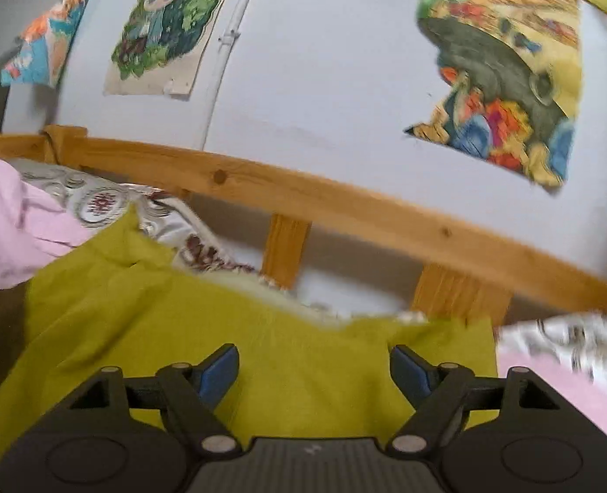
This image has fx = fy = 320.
**Question:** depth of the spot at pixel 108,56 relative to the spot at pixel 569,309, how much more
**Answer:** around 25.8 cm

**Question:** Less than 3.9 cm from the camera: is that where the spot at pixel 424,414 is? Answer yes or no.
**Answer:** no

**Question:** Next, the distance between the spot at pixel 511,190 and the spot at pixel 424,414.
**Answer:** around 42.1 cm

**Question:** How far is the spot at pixel 483,49 from me, looking through this camera?
**Answer:** around 35.3 cm

**Question:** Let me know the depth of the spot at pixel 527,300.
**Answer:** around 33.0 cm

**Question:** What is the distance between the camera and the spot at pixel 511,190?
**Answer:** around 37.4 cm

**Question:** Taking depth into account, what's the distance between the spot at pixel 295,276 and the spot at pixel 483,49?
**Answer:** around 42.8 cm

**Question:** Tell me the distance between the camera and the spot at pixel 295,276.
**Answer:** around 41.4 cm

